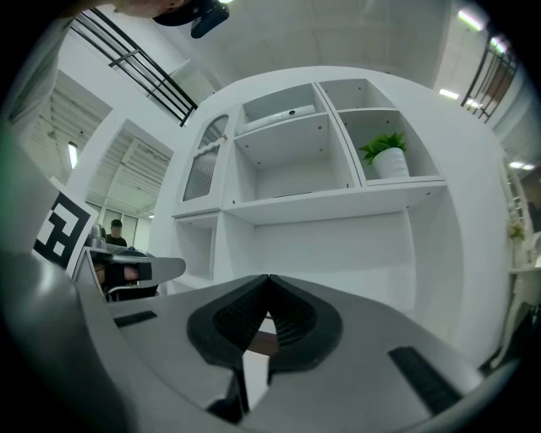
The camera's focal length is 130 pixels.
Query: Could you estimate how far the spot at pixel [260, 106] is from the camera?
Result: roughly 59.0 cm
Query: Judging from the image, how far is the spot at pixel [180, 194] from the spot at pixel [190, 224]?
Result: roughly 14.4 cm
Query: Could you estimate how far the spot at pixel [374, 126] is from the camera?
Result: roughly 36.3 cm
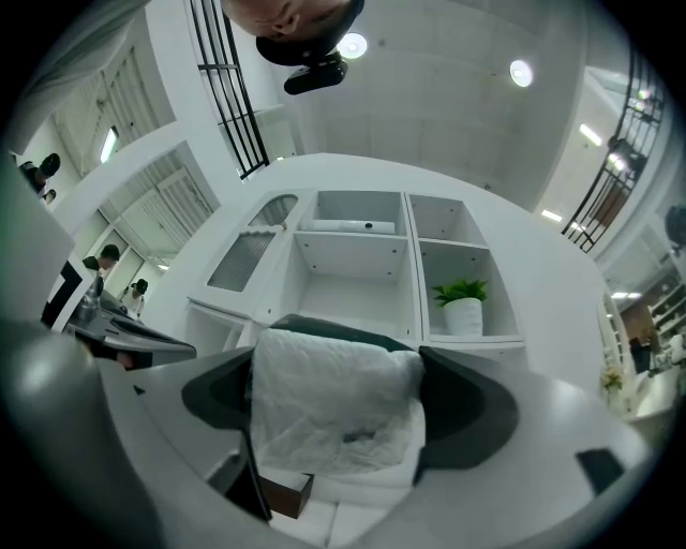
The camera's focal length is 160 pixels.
Query: Could you estimate how far the spot at pixel [299, 174] is from the camera?
Result: roughly 156.4 cm
Query: Judging from the image, how far is the spot at pixel [242, 190] from the spot at pixel [427, 212]?
Result: roughly 192.2 cm
Query: Could you estimate how far the spot at pixel [427, 212] is from the camera?
Result: roughly 68.1 cm
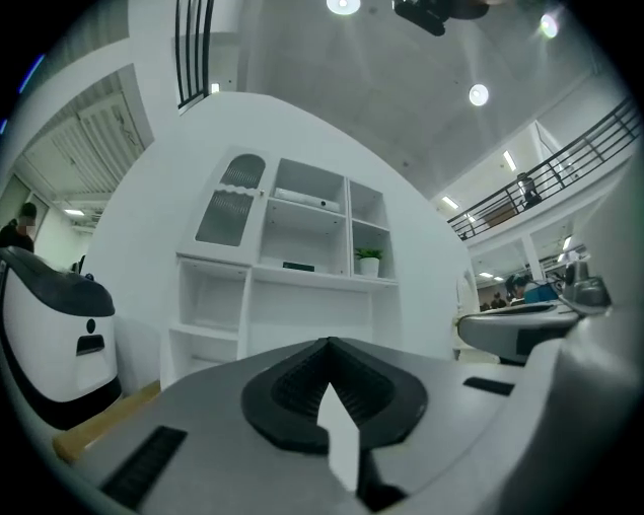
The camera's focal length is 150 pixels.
Query: Could you estimate how far the spot at pixel [455, 255] is from the camera?
Result: roughly 159.9 cm
Query: Judging from the image, how far is the spot at pixel [256, 240] from the spot at pixel [394, 187]?
Result: roughly 157.7 cm
Query: Could you estimate how far the spot at pixel [328, 212] is from the camera?
Result: roughly 72.5 cm
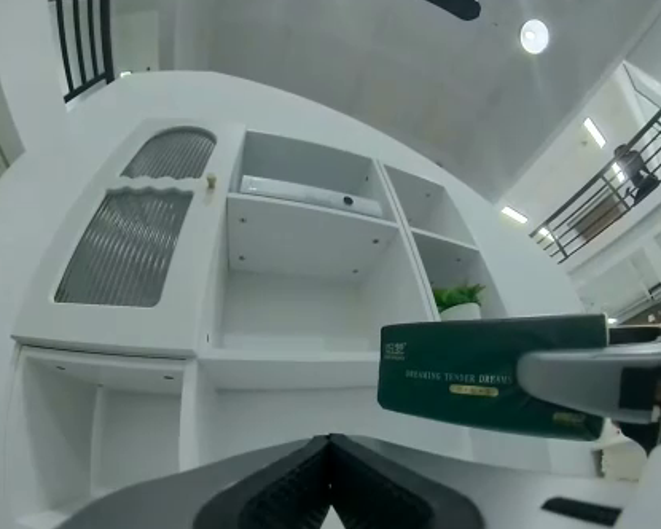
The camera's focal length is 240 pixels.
Query: Could you estimate how far the spot at pixel [109, 340] is from the camera?
Result: roughly 22.0 cm
Query: Judging from the image, how far is the spot at pixel [378, 217] from the spot at pixel [336, 298]?
Result: roughly 25.8 cm
Query: Could you estimate how far the spot at pixel [445, 125] is from the camera?
Result: roughly 338.6 cm
